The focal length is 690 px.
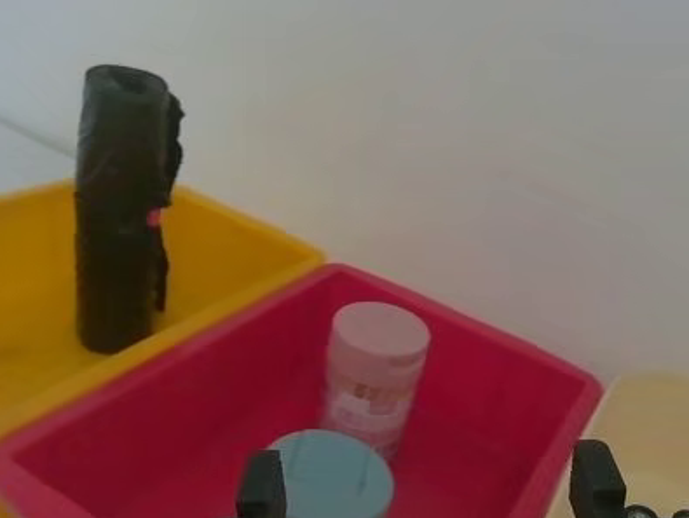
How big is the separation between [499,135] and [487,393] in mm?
167

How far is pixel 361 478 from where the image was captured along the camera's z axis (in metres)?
0.245

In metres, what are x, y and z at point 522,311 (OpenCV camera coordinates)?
(0.125, 0.037, 0.471)

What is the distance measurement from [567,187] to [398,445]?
194mm

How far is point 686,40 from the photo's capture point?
0.365 m

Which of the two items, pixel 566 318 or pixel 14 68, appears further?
pixel 14 68

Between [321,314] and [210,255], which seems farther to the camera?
[210,255]

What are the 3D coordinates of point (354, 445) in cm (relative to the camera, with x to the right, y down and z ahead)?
(0.4, 7.2, 25.9)

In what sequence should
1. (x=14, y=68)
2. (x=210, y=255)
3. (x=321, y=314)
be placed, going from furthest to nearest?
(x=14, y=68), (x=210, y=255), (x=321, y=314)

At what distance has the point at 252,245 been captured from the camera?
0.456m

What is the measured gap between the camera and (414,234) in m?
0.501

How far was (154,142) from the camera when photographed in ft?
1.194

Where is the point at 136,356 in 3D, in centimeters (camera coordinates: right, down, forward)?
(-9.2, 4.4, 31.2)

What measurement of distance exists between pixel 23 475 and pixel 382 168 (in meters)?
0.324

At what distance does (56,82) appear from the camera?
668mm

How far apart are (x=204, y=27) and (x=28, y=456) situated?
1.258 ft

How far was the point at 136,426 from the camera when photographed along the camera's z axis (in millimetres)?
307

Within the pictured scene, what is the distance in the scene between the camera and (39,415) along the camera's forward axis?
269 mm

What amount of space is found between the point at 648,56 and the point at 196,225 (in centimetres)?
30.0

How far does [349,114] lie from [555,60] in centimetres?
15.3

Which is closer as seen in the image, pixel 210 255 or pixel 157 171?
pixel 157 171

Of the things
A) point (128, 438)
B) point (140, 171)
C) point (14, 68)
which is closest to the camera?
point (128, 438)

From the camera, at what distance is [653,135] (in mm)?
389
